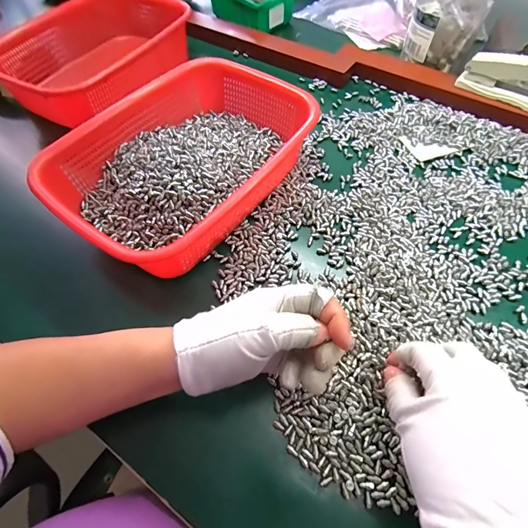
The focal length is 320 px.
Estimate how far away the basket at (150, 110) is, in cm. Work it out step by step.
Edge pixels: (93, 245), (265, 73)
Real span ≈ 28.3 cm
Span in pixels = sqrt((265 - 93)^2 + (245 - 73)^2) = 243 px
Distance from the camera = focal length * real span / span in pixels = 320 * 28.3 / 243 = 37.3 cm
